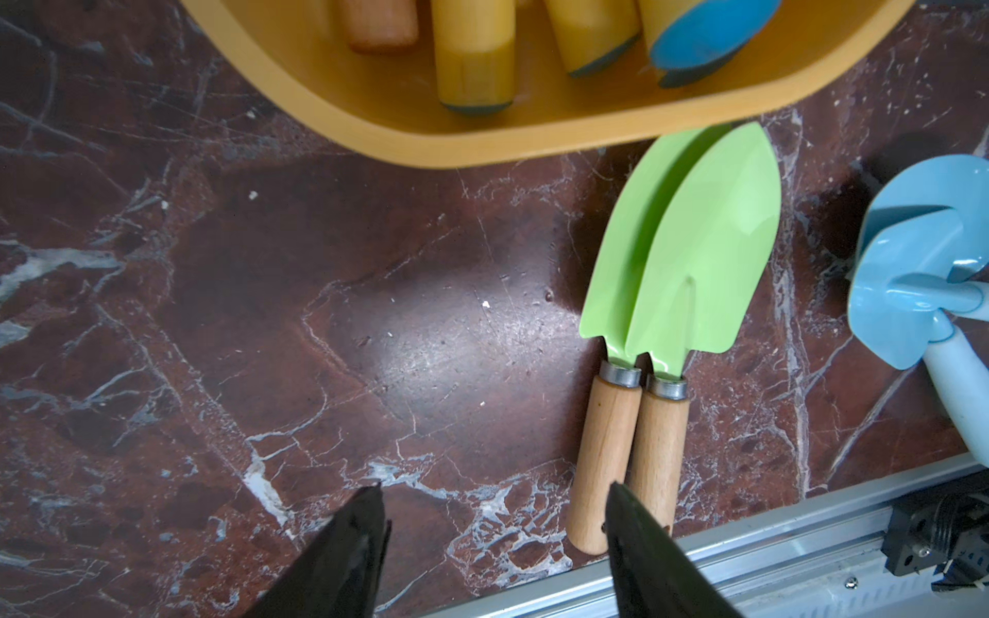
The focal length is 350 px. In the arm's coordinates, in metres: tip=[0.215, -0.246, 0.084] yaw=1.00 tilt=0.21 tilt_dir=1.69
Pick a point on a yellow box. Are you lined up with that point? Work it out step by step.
Yellow box: at (283, 54)
Going straight down, the gripper lands at: (467, 365)
Offset right in the picture ≈ -0.040 m
Offset up in the picture ≈ 0.101 m
Picture right, in the arm's axes = (cos(yaw), sin(yaw)) = (cos(1.00), sin(1.00)) = (0.540, 0.841)
Picture up, in the arm's axes = (-sin(yaw), cos(yaw)) = (-0.841, 0.540)
Move = offset right · picture right + offset up · picture up = -0.040 · (0.540, 0.841) + 0.101 · (-0.841, 0.540) = (-0.107, 0.021) m
New position = tip + move = (0.215, -0.246) + (-0.107, 0.021) = (0.108, -0.225) m
Distance to move = √((-0.107)² + 0.021²) = 0.109 m
Lined up (within 0.02 m)? 0.109 ≥ 0.02, so no
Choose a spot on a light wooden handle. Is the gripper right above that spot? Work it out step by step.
Light wooden handle: at (613, 406)
Going straight down, the gripper lands at: (467, 365)
Offset right in the picture ≈ 0.064 m
Offset up in the picture ≈ -0.013 m
Picture right, in the arm's axes = (cos(yaw), sin(yaw)) = (cos(1.00), sin(1.00)) = (0.540, 0.841)
Picture up, in the arm's axes = (-sin(yaw), cos(yaw)) = (-0.841, 0.540)
Move = offset right · picture right + offset up · picture up = 0.064 · (0.540, 0.841) + (-0.013) · (-0.841, 0.540) = (0.045, 0.047) m
New position = tip + move = (0.215, -0.246) + (0.045, 0.047) = (0.260, -0.199) m
Distance to move = √(0.045² + 0.047²) = 0.065 m
Lined up (within 0.02 m)? 0.065 ≥ 0.02, so no
